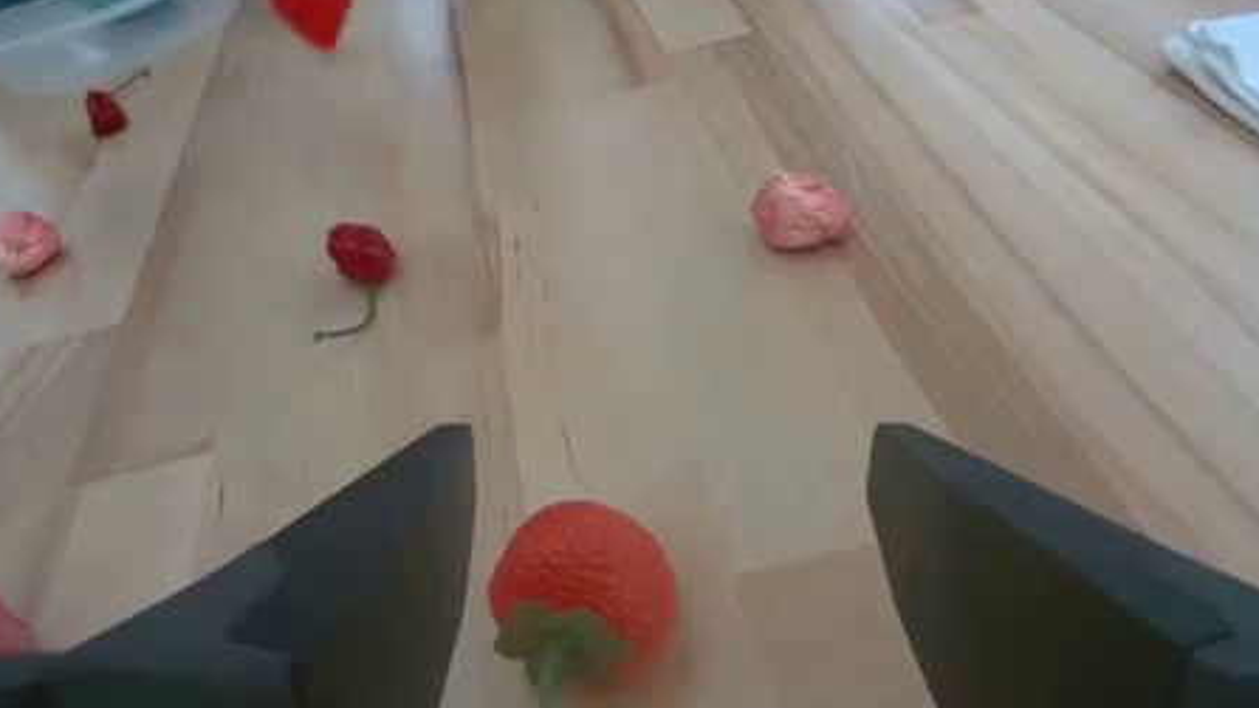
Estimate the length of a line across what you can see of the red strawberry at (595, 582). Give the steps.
True size ~ 4.0 cm
Edges: (526, 678), (639, 523)
Size in the image = sqrt((639 - 526)**2 + (678 - 523)**2) = 192 px
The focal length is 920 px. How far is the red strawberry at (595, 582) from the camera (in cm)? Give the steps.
Depth = focal length * true size / size in the image = 920 * 4.0 / 192 = 19.2 cm
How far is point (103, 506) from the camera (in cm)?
26.9
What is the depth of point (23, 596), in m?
0.249
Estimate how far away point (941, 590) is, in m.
0.089
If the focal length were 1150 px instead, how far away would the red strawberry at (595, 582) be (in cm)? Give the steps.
Depth = focal length * true size / size in the image = 1150 * 4.0 / 192 = 24.0 cm
